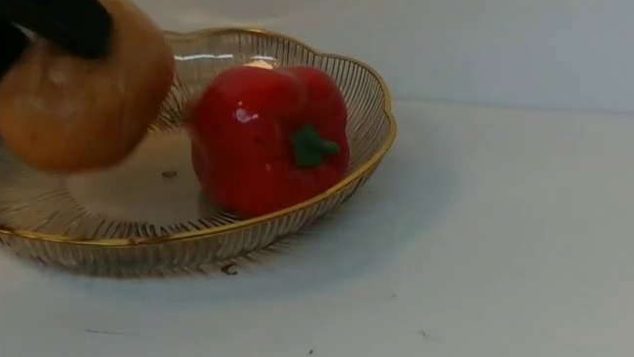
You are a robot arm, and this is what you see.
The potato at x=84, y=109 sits 0.365 m from the camera.
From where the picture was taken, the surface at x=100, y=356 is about 0.364 m away.
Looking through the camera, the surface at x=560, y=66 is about 0.543 m away.
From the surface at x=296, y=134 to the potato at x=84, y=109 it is 0.099 m.
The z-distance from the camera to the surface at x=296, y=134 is 0.420 m.
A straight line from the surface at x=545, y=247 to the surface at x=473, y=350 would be 0.088 m long.
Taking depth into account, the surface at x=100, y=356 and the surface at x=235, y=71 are 0.153 m apart.
